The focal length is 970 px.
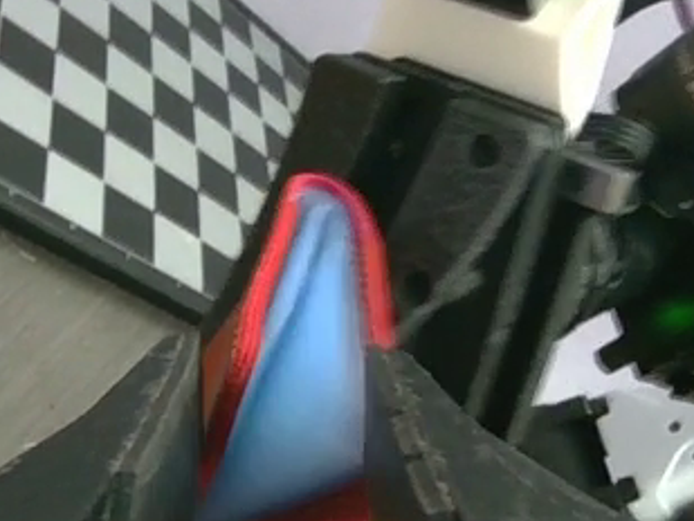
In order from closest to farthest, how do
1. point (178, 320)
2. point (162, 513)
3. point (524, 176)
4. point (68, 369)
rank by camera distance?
point (162, 513) → point (524, 176) → point (68, 369) → point (178, 320)

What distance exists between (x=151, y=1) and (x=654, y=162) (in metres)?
0.428

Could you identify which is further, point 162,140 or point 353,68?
point 162,140

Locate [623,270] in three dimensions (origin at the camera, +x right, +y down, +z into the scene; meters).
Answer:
(0.080, 0.003, 0.288)

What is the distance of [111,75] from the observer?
1.769 ft

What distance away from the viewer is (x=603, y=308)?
287 millimetres

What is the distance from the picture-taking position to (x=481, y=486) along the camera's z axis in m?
0.087

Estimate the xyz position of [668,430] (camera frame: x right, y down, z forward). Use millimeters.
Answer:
(166, 88, 514)

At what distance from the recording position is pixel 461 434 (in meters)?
0.101

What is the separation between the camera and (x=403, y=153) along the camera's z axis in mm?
230

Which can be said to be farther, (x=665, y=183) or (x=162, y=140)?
(x=162, y=140)

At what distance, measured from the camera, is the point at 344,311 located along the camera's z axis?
5.82 inches

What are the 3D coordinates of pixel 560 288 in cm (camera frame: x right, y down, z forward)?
(4.9, 0.6, 22.6)

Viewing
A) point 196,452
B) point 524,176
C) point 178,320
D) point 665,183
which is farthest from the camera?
point 178,320

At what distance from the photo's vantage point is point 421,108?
8.91 inches

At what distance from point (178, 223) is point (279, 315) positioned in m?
0.391

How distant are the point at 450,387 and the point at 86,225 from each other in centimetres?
28.3

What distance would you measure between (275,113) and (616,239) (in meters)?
0.442

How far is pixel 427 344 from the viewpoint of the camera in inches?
8.83

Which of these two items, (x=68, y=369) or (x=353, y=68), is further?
(x=68, y=369)

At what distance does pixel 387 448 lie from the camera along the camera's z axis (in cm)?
10.5

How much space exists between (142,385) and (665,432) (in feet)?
1.459

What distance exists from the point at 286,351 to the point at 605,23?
132 mm
